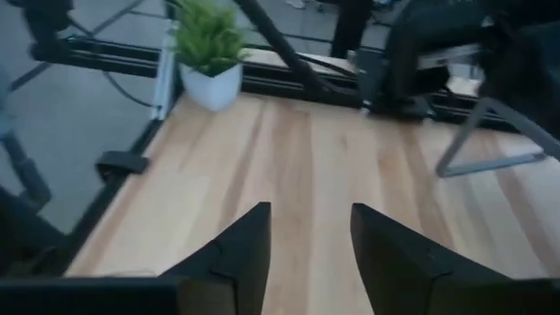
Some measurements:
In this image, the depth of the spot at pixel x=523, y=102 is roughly 0.18m.
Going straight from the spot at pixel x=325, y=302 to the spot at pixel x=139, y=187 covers 0.25m.
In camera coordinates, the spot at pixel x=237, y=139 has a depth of 0.45m.
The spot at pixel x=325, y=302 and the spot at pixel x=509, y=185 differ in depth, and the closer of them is the spot at pixel x=325, y=302.
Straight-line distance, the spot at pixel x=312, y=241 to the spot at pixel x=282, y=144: 0.16m.
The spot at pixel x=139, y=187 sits 0.37m from the camera.
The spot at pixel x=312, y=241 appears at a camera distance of 0.33m.
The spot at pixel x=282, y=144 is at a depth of 0.45m.
